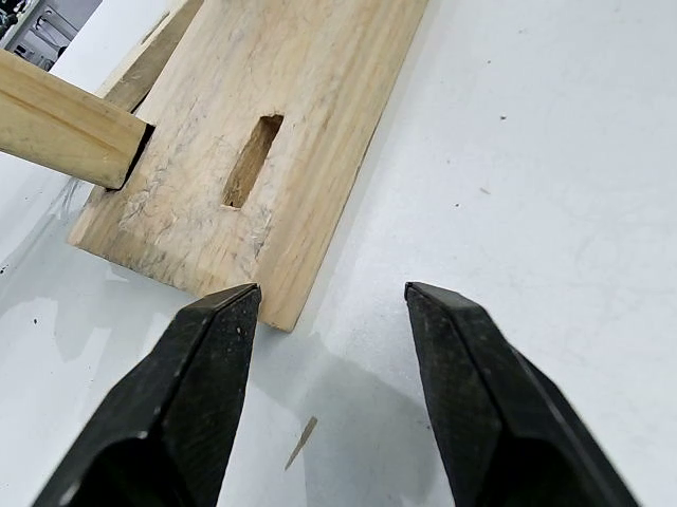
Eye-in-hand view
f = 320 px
**Question:** Give the depth of point [553, 141] relative to the camera.
**Answer:** 101 millimeters from the camera.

**Question:** In this picture, how far from the camera is point [390, 276]?
**Answer:** It's about 108 millimeters away.

**Question:** How much distance separates the camera from point [637, 146]?
**Answer:** 91 millimeters.

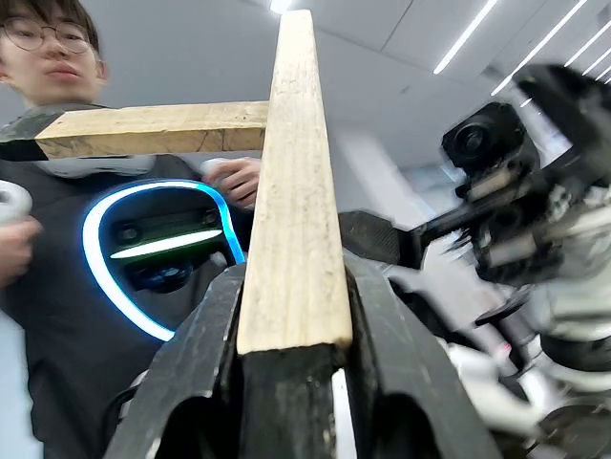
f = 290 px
**Question:** Give the depth of point [489, 177] relative to the camera.
**Answer:** 183 millimeters from the camera.

**Question:** In this picture, how far from the camera is point [607, 310]?
**Answer:** It's about 230 millimeters away.

**Question:** How much distance separates the camera from point [20, 27]?
**Answer:** 457 millimeters.

